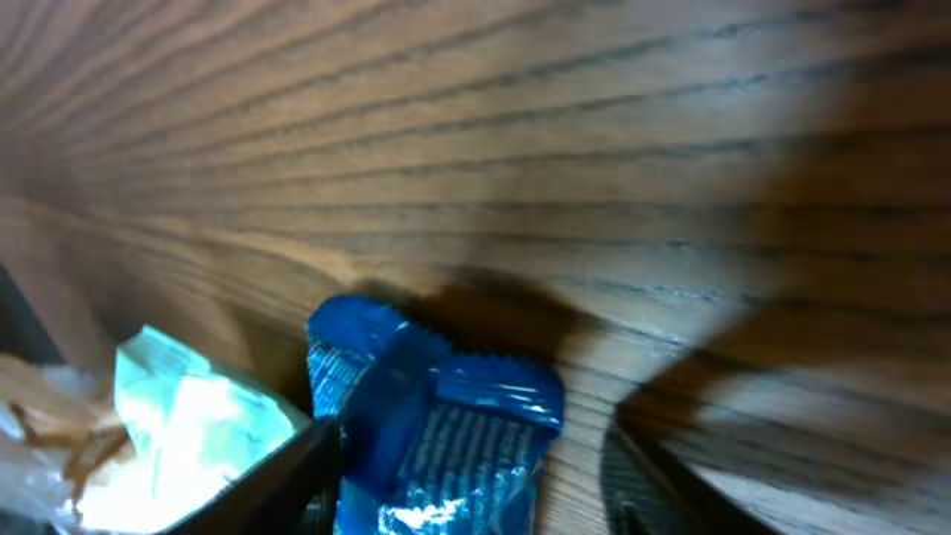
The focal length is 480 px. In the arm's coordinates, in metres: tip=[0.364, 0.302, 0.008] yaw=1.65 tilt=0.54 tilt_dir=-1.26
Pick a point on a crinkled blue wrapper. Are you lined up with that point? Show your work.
Crinkled blue wrapper: at (450, 416)
Spot straight below the gripper: (469, 441)
Error right in the picture ≈ -0.002 m
Error up in the picture ≈ 0.008 m
Picture right, in the arm's axes = (cos(yaw), sin(yaw)) = (cos(1.65), sin(1.65)) = (-0.079, 0.997)
Picture up, in the arm's axes = (-sin(yaw), cos(yaw)) = (-0.997, -0.079)
Move = error right × picture right + error up × picture up = -0.002 × (-0.079, 0.997) + 0.008 × (-0.997, -0.079) = (-0.008, -0.003) m
Goal = tip + move = (0.364, 0.302) + (-0.008, -0.003) = (0.356, 0.299) m
Distance to move = √((-0.008)² + (-0.003)²) = 0.009 m
Lined up (within 0.02 m)? 0.009 < 0.02, so yes
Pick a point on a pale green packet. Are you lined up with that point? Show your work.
Pale green packet: at (205, 421)
Spot straight below the gripper: (469, 441)
Error right in the picture ≈ -0.074 m
Error up in the picture ≈ -0.024 m, ignoring height (the point only appears above the landing spot because of the viewpoint)
Picture right, in the arm's axes = (cos(yaw), sin(yaw)) = (cos(1.65), sin(1.65)) = (-0.079, 0.997)
Picture up, in the arm's axes = (-sin(yaw), cos(yaw)) = (-0.997, -0.079)
Move = error right × picture right + error up × picture up = -0.074 × (-0.079, 0.997) + (-0.024) × (-0.997, -0.079) = (0.030, -0.072) m
Goal = tip + move = (0.364, 0.302) + (0.030, -0.072) = (0.394, 0.230) m
Distance to move = √(0.030² + (-0.072)²) = 0.078 m
Lined up (within 0.02 m)? 0.078 ≥ 0.02, so no
